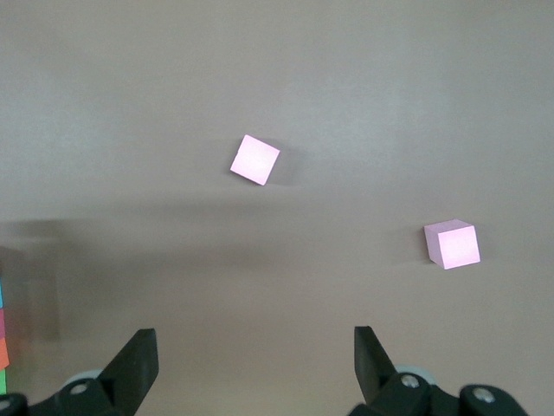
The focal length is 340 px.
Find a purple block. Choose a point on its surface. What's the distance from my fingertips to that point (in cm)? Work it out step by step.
Where the fingertips would meet: pixel (256, 331), depth: about 16.4 cm
Purple block: pixel (453, 246), depth: about 53.7 cm
Ahead = object depth - fingertip depth = 53.7 - 16.4 = 37.3 cm
Right of the fingertips: about 29.2 cm
Down from the fingertips: about 0.0 cm
Straight-line distance = sqrt(ahead^2 + right^2 + down^2) = sqrt(37.3^2 + 29.2^2 + 0.0^2) = 47.4 cm
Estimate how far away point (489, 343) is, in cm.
62.1
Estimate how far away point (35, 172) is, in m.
0.601
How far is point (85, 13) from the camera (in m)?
0.560
